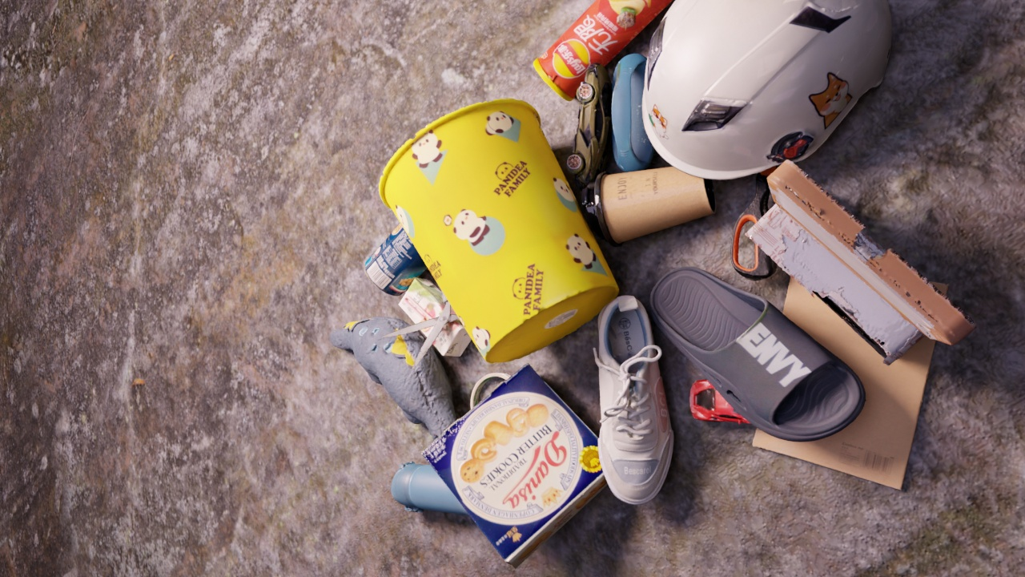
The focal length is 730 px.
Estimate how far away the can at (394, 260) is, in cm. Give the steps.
Edges: (413, 245), (374, 284)
Physical size across the view ≈ 8.2 cm
Size in pixels = √((413 - 374)² + (284 - 245)²) = 55 px
Depth = focal length · physical size / size in pixels = 730 · 8.2 / 55 = 108.8 cm
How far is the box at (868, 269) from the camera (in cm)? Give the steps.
Edges: (767, 176), (955, 344)
Physical size across the view ≈ 22.0 cm
Size in pixels = √((955 - 767)² + (344 - 176)²) = 252 px
Depth = focal length · physical size / size in pixels = 730 · 22.0 / 252 = 63.7 cm
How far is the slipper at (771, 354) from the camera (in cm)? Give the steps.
Edges: (660, 280), (844, 428)
Physical size across the view ≈ 25.0 cm
Size in pixels = √((844 - 660)² + (428 - 280)²) = 236 px
Depth = focal length · physical size / size in pixels = 730 · 25.0 / 236 = 77.3 cm
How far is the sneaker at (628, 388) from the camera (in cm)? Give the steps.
Edges: (629, 295), (638, 505)
Physical size across the view ≈ 24.1 cm
Size in pixels = √((638 - 629)² + (505 - 295)²) = 210 px
Depth = focal length · physical size / size in pixels = 730 · 24.1 / 210 = 83.8 cm
